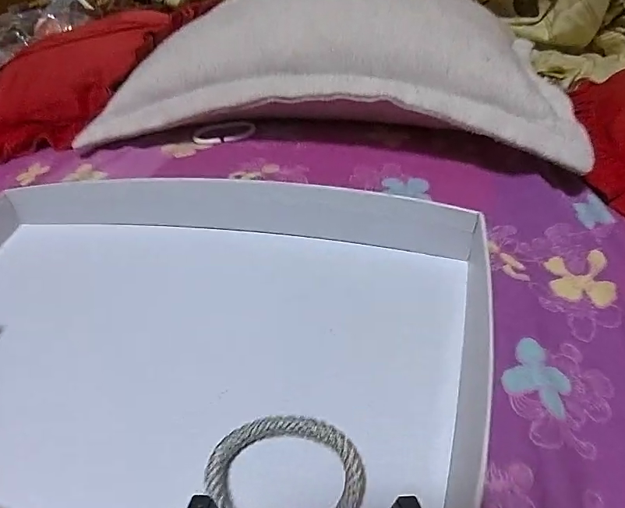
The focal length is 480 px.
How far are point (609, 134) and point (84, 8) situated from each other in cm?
88.3

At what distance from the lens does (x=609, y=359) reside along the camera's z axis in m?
0.205

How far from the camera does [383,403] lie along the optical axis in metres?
0.191

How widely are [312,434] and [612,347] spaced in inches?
6.32

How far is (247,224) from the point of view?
28.5 cm

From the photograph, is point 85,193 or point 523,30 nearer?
point 85,193

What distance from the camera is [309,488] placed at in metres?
0.162

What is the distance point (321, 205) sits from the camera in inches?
10.53

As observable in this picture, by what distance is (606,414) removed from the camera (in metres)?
0.181

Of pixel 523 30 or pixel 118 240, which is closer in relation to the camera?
pixel 118 240

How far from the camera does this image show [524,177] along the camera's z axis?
331 millimetres

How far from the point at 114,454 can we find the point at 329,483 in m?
0.092

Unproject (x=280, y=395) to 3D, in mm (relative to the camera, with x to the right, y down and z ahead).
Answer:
(-14, 60, 197)

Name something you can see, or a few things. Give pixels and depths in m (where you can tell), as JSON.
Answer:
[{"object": "silver braided bracelet", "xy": [284, 492]}, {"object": "grey pillow", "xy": [339, 62], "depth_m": 0.343}, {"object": "thin white ring", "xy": [224, 132]}]

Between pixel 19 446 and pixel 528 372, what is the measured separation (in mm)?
240

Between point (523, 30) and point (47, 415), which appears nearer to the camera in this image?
point (47, 415)

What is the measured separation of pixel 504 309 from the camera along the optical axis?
229mm

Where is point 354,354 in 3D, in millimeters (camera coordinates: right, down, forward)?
(19, 45, 213)
